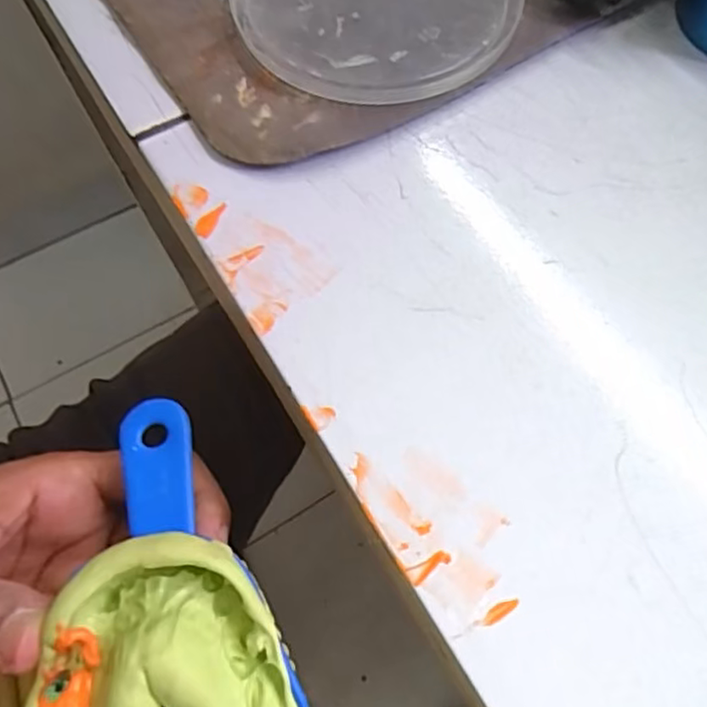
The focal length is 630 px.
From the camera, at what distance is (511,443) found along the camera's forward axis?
0.544ft

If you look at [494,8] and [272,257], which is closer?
[272,257]

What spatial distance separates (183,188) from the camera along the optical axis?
206 millimetres

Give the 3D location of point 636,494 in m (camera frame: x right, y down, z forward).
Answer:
(0.074, 0.037, 0.158)

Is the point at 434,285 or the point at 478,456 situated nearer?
the point at 478,456

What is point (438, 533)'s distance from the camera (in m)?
0.157

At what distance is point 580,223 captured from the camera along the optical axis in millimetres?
191

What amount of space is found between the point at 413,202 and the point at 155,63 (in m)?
0.108

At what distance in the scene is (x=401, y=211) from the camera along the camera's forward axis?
0.198m

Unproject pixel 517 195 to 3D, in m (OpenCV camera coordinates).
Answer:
(0.053, -0.051, 0.197)

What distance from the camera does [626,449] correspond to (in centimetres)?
16.2

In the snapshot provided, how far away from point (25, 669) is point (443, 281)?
151 mm

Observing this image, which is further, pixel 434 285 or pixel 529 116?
pixel 529 116

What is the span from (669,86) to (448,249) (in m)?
0.105

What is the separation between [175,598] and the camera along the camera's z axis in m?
0.174

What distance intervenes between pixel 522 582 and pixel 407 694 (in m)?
0.787

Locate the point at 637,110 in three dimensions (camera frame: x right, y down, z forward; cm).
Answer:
(9.9, -8.4, 20.8)

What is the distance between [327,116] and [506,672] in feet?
0.569

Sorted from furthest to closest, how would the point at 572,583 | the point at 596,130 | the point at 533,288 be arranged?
the point at 596,130 > the point at 533,288 > the point at 572,583

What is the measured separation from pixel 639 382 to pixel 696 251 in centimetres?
5.0

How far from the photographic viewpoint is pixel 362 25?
223 millimetres

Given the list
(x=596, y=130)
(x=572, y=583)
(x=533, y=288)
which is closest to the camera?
(x=572, y=583)

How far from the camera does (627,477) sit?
6.29 inches
